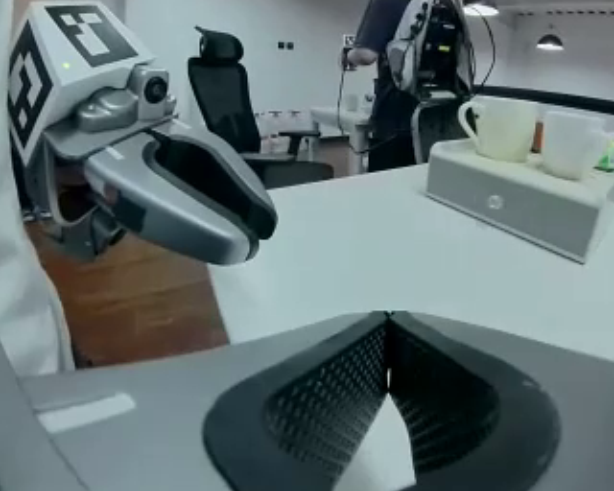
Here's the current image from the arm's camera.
The estimated depth of the spot at pixel [325, 4] from the camera is 306.3 cm.
The z-distance from the camera to the spot at pixel [398, 261] is 28.0 cm.
From the viewpoint of this photo, the spot at pixel [549, 279] is 22.2 cm away.
